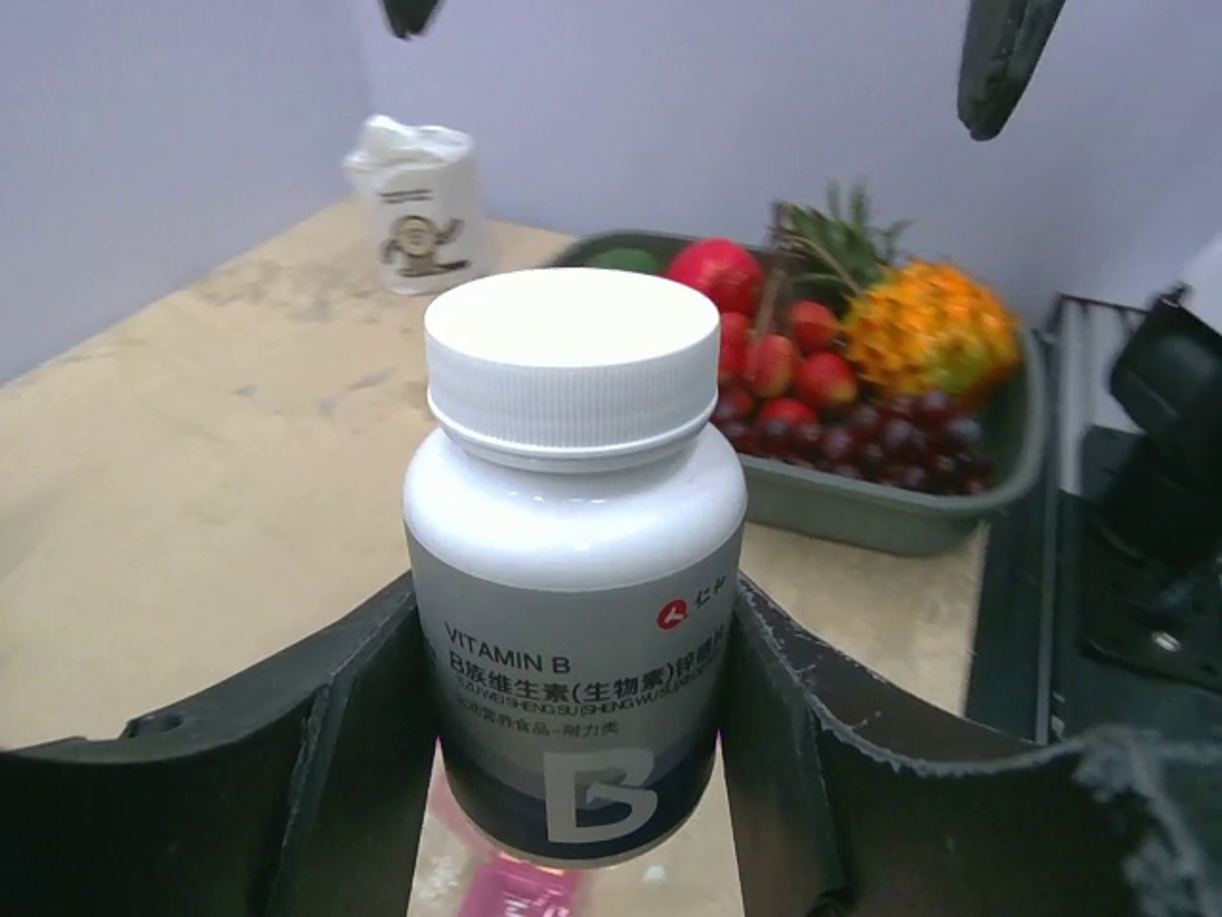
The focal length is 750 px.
Input: Planning a pinch grasp on the vitamin bottle at (x=575, y=491): how wide is it?
Output: Just about 45 mm.
Input: Estimate how far from the lens the white cap at (x=554, y=362) is.
Output: About 82 mm from the camera.
Input: Measure the vitamin bottle at (x=575, y=491) for me, longest side.
Output: I'd put the vitamin bottle at (x=575, y=491) at 92 mm.
Input: Calculate the distance from the fruit tray at (x=833, y=507) to the vitamin bottle at (x=575, y=491).
Output: Estimated: 343 mm.
